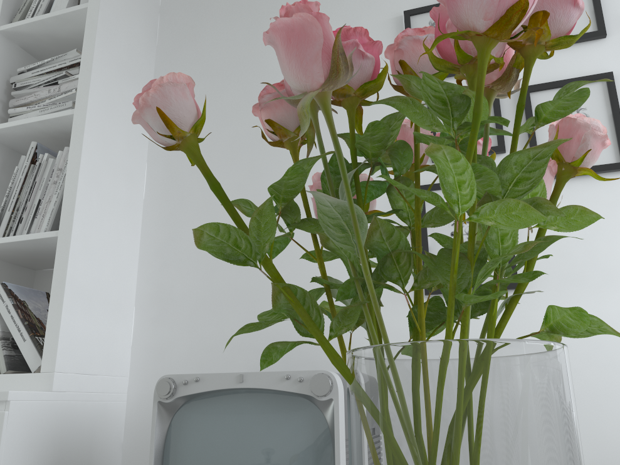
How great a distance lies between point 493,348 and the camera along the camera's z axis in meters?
0.35

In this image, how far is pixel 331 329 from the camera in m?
0.44

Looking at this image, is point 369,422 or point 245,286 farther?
point 245,286

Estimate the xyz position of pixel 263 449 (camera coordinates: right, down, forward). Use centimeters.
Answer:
(-9, 43, 110)

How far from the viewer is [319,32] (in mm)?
354

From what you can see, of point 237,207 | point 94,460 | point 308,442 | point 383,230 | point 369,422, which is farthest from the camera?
point 94,460

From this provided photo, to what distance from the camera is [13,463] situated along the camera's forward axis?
1.25 meters

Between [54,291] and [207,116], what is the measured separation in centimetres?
75

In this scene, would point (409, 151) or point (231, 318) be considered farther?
point (231, 318)

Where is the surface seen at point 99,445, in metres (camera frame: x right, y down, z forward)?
(-0.58, 0.59, 1.52)

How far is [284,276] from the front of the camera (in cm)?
161

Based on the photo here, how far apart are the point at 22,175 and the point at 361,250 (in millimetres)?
1615

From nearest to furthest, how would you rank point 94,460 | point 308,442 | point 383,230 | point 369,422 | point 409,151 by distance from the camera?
point 369,422 < point 383,230 < point 409,151 < point 308,442 < point 94,460

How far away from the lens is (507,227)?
33cm

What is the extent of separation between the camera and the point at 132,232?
5.80 ft

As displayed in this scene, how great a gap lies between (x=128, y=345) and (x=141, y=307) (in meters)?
0.12

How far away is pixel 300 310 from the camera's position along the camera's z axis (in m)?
0.42

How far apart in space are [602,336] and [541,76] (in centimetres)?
71

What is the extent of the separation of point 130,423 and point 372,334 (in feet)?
4.69

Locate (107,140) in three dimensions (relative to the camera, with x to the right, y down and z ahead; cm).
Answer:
(-62, -28, 170)

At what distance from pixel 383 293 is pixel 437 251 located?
183 mm

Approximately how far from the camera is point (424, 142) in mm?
454
